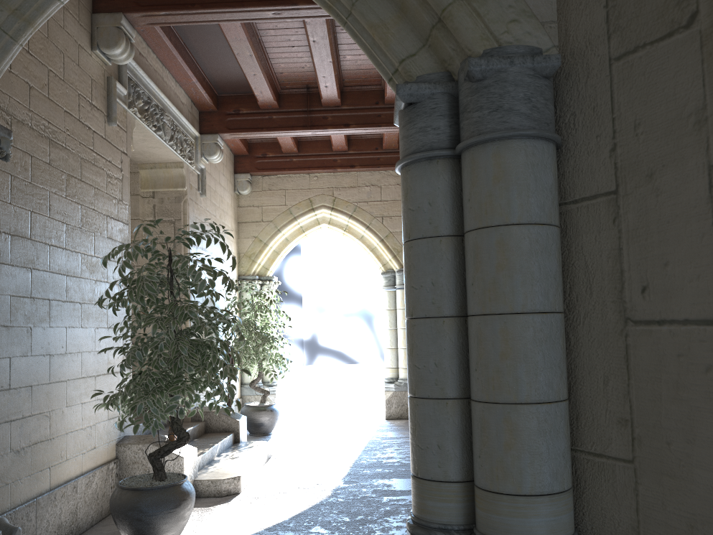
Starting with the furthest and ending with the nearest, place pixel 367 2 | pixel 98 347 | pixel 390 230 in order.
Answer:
pixel 390 230, pixel 98 347, pixel 367 2

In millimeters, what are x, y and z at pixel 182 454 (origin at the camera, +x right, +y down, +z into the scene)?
(-1066, 1144, 3834)

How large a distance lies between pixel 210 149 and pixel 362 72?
1587 millimetres

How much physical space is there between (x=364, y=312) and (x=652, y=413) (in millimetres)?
7858

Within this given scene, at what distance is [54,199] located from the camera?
3252 millimetres

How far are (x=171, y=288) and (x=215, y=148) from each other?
310 centimetres

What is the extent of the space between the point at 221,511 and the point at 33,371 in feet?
4.51

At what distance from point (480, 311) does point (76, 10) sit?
3.11m

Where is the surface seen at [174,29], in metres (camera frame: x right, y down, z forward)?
(-1.35, -1.77, 4.81)

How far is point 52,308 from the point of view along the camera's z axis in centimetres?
317

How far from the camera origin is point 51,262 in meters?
3.18

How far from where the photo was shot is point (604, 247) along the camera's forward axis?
5.45 feet

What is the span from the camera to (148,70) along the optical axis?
4.74m

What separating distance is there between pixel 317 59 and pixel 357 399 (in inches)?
232

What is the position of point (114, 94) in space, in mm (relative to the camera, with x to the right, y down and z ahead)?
(-1494, -1066, 3985)

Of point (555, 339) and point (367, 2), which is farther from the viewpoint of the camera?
point (367, 2)

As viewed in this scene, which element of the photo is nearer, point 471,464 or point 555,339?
point 555,339

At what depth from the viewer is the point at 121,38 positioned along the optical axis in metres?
3.79

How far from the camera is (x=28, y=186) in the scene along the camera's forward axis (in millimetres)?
3008

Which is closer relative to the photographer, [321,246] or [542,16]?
[542,16]

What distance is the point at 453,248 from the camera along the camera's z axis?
1825 millimetres

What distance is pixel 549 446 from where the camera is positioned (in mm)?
1609

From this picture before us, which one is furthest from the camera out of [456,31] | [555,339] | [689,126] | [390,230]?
[390,230]
